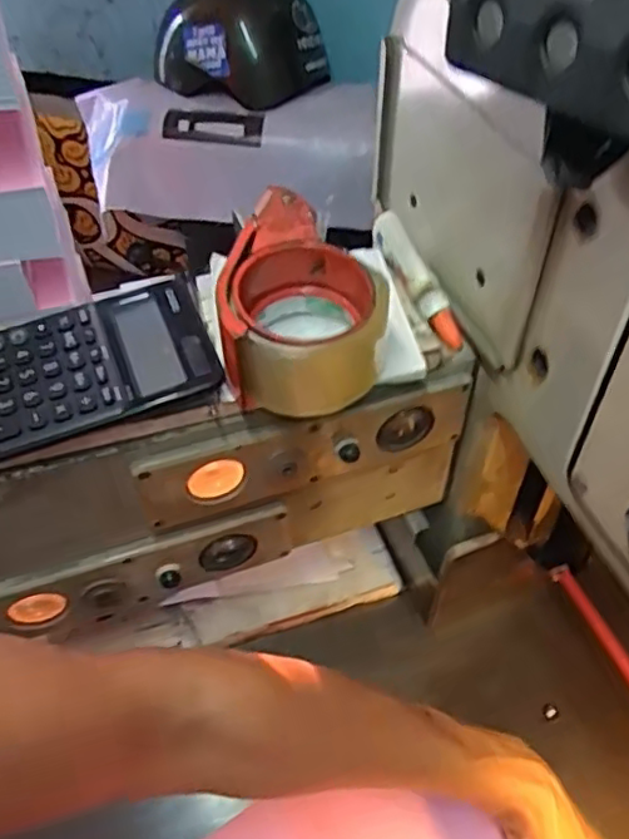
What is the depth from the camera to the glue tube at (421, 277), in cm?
48.5
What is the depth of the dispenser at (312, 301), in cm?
42.5
